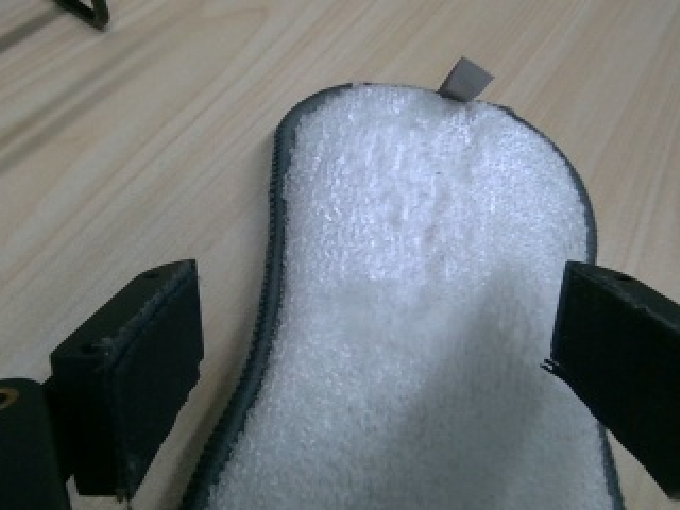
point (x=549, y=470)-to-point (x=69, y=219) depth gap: 28 mm.
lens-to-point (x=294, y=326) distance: 99 mm.
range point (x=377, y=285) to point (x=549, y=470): 52 mm.
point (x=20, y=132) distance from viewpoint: 131 mm.
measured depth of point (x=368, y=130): 135 mm.
